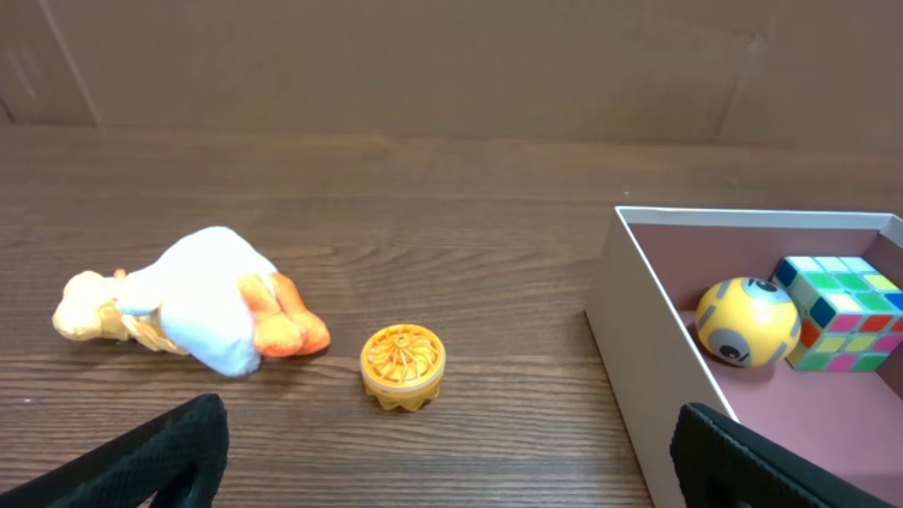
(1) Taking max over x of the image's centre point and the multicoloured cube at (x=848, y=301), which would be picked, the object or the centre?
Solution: the object
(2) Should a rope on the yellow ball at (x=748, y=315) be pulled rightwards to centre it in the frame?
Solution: no
